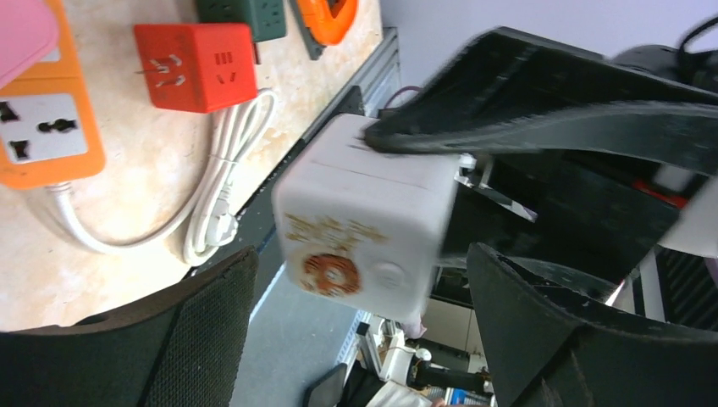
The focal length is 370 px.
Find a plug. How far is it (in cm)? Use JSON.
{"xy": [196, 55], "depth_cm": 25.2}
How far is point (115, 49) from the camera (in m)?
0.255
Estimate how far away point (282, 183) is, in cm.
12.0
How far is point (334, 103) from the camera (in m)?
0.564
